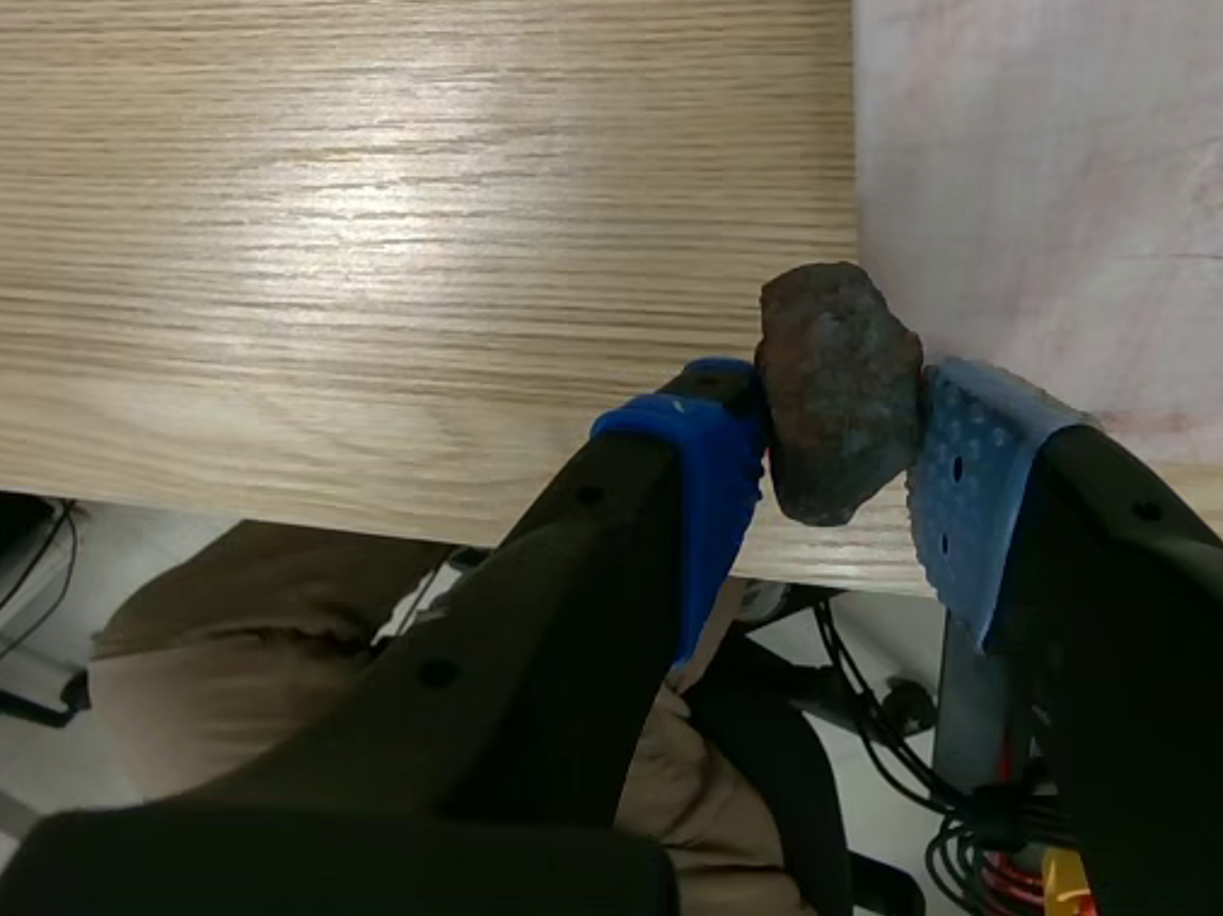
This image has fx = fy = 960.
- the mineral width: 2.2 centimetres.
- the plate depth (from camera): 9.4 centimetres.
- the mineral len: 3.4 centimetres.
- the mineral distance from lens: 12.6 centimetres.
